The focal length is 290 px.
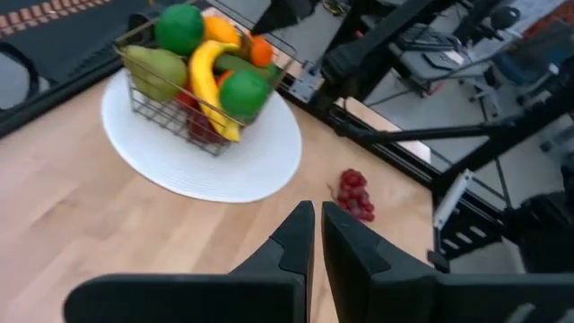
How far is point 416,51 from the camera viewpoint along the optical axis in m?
1.106

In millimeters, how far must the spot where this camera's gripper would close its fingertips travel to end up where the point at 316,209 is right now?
415

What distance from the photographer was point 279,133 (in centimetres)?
61.1

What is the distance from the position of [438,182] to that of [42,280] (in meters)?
0.769

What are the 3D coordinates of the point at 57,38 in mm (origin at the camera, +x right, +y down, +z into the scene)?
(-1261, -688, 1565)

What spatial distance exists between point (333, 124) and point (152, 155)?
0.414 meters

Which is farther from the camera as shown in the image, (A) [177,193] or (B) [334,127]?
(B) [334,127]

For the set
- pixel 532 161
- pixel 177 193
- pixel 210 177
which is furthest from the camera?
pixel 532 161

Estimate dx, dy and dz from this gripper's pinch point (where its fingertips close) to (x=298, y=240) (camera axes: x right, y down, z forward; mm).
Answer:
(-8, 0, -38)

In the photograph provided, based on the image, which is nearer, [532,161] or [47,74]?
[47,74]

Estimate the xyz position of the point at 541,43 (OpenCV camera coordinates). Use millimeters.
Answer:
(3146, -1509, 3588)

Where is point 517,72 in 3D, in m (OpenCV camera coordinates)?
(2.901, -1.174, 3.657)

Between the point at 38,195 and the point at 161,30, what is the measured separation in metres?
0.282

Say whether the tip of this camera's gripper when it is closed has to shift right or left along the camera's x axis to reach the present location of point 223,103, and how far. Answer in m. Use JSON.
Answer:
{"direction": "left", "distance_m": 0.101}

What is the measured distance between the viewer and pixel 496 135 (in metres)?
0.605

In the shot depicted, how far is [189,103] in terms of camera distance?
18.36 inches

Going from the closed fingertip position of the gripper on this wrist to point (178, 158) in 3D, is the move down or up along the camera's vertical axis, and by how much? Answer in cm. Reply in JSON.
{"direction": "up", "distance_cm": 2.9}

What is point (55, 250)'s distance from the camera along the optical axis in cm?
33.5

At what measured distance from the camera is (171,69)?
1.414 feet

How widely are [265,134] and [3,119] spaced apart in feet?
1.278

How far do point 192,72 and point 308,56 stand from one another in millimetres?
2332

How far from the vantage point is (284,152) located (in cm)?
58.7

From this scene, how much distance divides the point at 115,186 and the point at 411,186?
62.9cm

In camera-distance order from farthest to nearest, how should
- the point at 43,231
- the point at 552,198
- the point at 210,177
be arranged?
the point at 552,198
the point at 210,177
the point at 43,231

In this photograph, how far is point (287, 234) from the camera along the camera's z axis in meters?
0.076

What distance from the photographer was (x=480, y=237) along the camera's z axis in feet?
2.527

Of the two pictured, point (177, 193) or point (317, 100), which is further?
point (317, 100)
